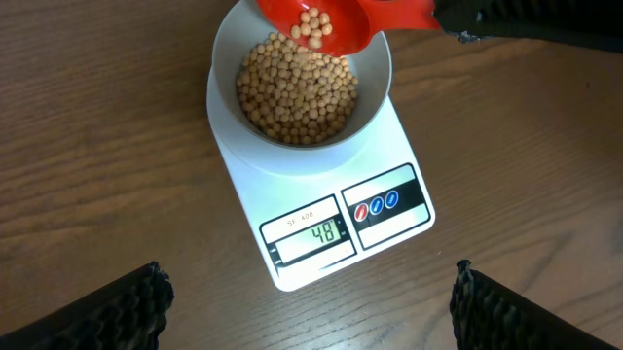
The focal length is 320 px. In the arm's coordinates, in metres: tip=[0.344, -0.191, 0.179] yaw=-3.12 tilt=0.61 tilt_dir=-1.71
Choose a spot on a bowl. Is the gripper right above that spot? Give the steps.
Bowl: at (245, 28)
Spot straight below the gripper: (288, 246)
Offset right in the image: about -0.037 m
Offset up in the image: about 0.155 m
Image right, in the arm's axes = (cos(yaw), sin(yaw)) = (cos(-3.12), sin(-3.12)) = (-1.000, -0.022)
Image up, in the arm's axes = (-sin(yaw), cos(yaw)) = (0.022, -1.000)
Move = offset right * image right + offset up * image up = -0.037 * (-1.000, -0.022) + 0.155 * (0.022, -1.000) = (0.040, -0.154) m
Target = tip + move = (0.344, -0.191) + (0.040, -0.154) = (0.384, -0.345) m
Distance to move = sqrt(0.040^2 + (-0.154)^2) = 0.159 m
Lined up (within 0.02 m)? 0.159 >= 0.02, so no
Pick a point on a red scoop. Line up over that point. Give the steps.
Red scoop: at (362, 17)
Spot straight below the gripper: (288, 246)
Offset right in the image: about 0.029 m
Offset up in the image: about 0.121 m
Image right, in the arm's axes = (cos(yaw), sin(yaw)) = (cos(-3.12), sin(-3.12)) = (-1.000, -0.022)
Image up, in the arm's axes = (-sin(yaw), cos(yaw)) = (0.022, -1.000)
Move = offset right * image right + offset up * image up = 0.029 * (-1.000, -0.022) + 0.121 * (0.022, -1.000) = (-0.026, -0.122) m
Target = tip + move = (0.344, -0.191) + (-0.026, -0.122) = (0.318, -0.313) m
Distance to move = sqrt((-0.026)^2 + (-0.122)^2) = 0.125 m
Lined up to begin with (within 0.02 m)? 0.125 >= 0.02, so no
